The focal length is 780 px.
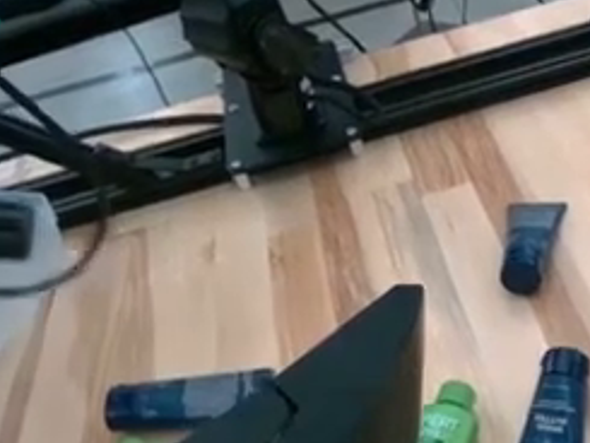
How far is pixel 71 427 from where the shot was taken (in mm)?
573

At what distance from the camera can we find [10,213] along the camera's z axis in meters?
0.578

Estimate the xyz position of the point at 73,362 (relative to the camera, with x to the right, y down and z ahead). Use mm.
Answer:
(-156, 102, 624)

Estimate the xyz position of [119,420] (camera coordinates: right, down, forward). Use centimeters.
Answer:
(-10.7, 12.6, 53.9)

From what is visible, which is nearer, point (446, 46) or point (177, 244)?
point (177, 244)

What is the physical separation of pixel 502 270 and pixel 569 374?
111mm

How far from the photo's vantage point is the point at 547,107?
70.2cm

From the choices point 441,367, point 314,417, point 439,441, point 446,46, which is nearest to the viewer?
point 314,417

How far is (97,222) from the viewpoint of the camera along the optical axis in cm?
76.2

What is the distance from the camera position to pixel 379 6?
295.7cm

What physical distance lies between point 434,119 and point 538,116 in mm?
99

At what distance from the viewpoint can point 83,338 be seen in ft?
2.112

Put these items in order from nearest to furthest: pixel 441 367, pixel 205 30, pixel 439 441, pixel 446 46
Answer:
pixel 439 441, pixel 441 367, pixel 205 30, pixel 446 46

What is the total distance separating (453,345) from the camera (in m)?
0.519

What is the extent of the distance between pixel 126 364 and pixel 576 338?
0.320 metres

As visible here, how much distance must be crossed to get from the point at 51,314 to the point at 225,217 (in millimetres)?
154

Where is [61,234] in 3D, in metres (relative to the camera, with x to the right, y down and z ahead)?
(-0.187, 0.010, 0.704)

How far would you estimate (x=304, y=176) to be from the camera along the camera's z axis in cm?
72.8

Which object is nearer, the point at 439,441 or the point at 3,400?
the point at 439,441

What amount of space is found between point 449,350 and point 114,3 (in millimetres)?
740

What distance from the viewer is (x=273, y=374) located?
54.3 centimetres

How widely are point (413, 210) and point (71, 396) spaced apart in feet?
0.933

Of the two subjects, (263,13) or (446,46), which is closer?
(263,13)
